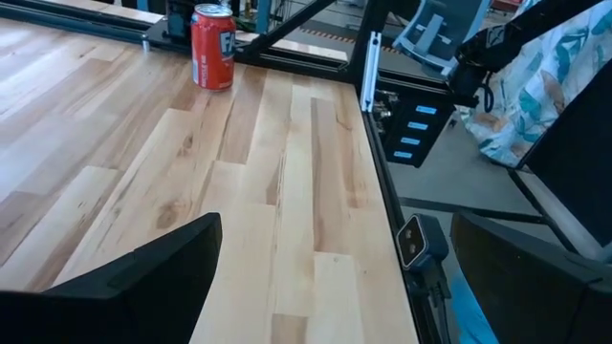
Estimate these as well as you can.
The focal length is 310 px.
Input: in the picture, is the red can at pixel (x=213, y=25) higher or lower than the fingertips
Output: higher
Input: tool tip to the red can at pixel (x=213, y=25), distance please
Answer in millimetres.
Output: 448
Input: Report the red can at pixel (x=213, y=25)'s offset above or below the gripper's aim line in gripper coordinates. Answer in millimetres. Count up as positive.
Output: 108
